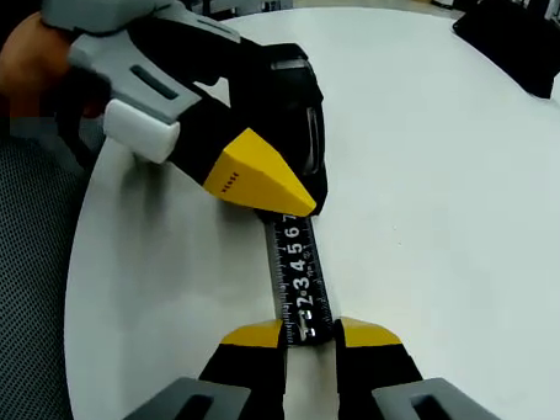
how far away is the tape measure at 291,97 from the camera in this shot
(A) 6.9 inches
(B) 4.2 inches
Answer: B
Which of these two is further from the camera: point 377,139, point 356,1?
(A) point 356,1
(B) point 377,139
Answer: A
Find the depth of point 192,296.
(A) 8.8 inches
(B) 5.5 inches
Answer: B
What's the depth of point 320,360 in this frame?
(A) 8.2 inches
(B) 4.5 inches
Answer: B
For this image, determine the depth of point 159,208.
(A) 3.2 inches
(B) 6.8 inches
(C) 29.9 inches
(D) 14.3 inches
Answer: B
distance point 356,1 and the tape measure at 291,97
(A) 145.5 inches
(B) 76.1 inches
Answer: A
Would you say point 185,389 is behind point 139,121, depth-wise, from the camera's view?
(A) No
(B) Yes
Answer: A
